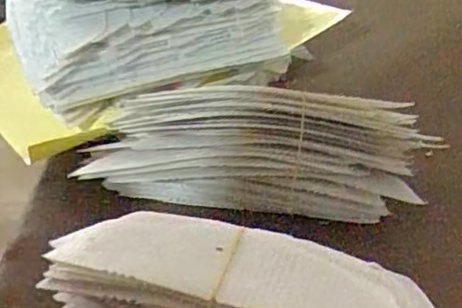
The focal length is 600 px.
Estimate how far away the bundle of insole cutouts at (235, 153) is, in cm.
42.0
